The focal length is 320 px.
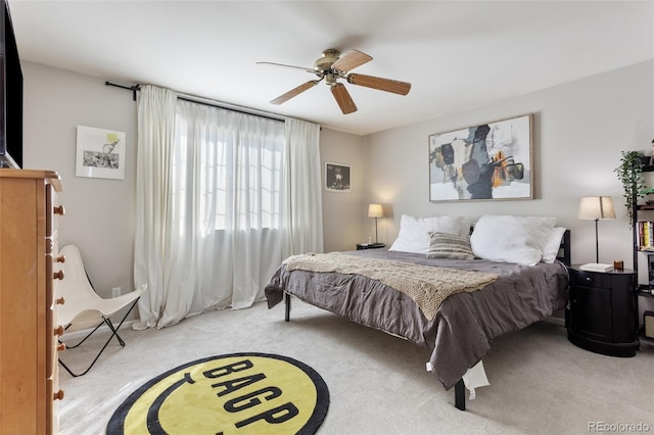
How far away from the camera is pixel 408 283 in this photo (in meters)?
2.14

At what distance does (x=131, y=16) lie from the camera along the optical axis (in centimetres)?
215

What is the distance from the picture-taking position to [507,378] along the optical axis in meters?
2.16

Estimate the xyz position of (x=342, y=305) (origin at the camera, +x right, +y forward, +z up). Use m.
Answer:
(0.13, 2.56, -0.71)

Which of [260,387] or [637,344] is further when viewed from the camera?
[637,344]

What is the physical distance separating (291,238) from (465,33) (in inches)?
119

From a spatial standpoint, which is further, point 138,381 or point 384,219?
point 384,219

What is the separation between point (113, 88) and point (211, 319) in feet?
8.42

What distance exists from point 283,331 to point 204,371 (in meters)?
0.92

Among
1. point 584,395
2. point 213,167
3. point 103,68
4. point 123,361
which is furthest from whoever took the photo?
point 213,167

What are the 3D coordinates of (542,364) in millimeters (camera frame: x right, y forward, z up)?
(1611, 2375, -1098)

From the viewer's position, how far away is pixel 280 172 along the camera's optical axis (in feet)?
14.3

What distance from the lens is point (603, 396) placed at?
1.93 m

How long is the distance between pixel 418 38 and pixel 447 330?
83.2 inches

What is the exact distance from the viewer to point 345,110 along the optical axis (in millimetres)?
2918

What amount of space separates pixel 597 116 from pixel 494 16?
1.78 metres

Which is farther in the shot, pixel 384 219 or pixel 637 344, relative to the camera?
pixel 384 219

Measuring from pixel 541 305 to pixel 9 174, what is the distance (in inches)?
126

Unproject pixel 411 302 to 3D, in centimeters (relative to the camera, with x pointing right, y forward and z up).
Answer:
(55, 206, -56)

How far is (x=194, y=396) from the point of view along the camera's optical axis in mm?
1953

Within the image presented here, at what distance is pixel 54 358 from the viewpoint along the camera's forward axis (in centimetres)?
115

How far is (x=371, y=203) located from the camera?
531 centimetres

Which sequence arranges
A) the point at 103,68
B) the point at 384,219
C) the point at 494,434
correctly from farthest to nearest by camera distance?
the point at 384,219 > the point at 103,68 > the point at 494,434
